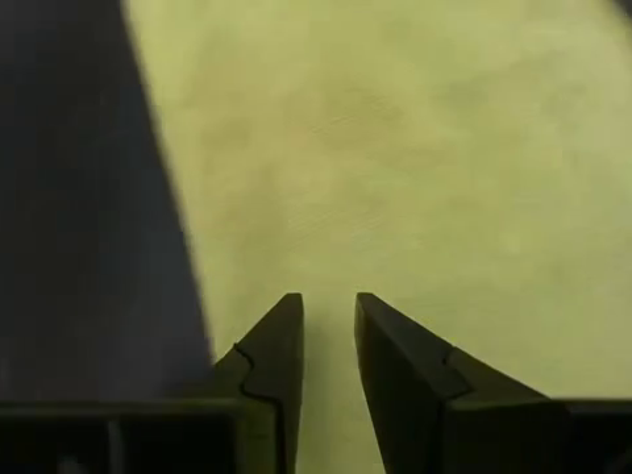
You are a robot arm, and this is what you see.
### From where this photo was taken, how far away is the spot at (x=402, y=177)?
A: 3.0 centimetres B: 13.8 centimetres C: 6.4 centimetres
B: 13.8 centimetres

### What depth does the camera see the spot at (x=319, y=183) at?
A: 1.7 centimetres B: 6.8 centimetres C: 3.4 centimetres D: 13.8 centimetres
D: 13.8 centimetres

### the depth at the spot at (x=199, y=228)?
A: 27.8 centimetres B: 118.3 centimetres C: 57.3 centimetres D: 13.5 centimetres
D: 13.5 centimetres

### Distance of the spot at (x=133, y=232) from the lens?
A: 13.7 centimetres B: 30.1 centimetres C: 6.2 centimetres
A: 13.7 centimetres

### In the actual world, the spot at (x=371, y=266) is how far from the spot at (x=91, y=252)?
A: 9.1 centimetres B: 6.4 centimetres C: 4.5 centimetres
A: 9.1 centimetres

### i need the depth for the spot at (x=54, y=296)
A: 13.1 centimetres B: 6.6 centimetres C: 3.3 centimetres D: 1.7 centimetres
A: 13.1 centimetres

